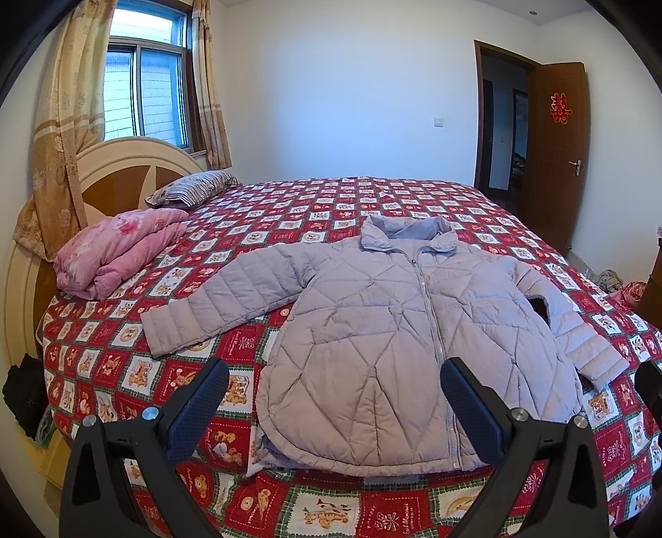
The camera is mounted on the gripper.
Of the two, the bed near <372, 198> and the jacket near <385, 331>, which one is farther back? bed
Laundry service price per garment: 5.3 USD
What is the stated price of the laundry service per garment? 5.3 USD
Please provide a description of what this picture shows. The picture shows a bedroom in which a garment is spread out on a bed with a red patterned cover, with robotic grippers visible in the foreground.
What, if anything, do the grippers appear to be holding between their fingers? The grippers do not appear to be holding anything.
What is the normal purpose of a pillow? A pillow is normally used to support the head while a person rests or sleeps.
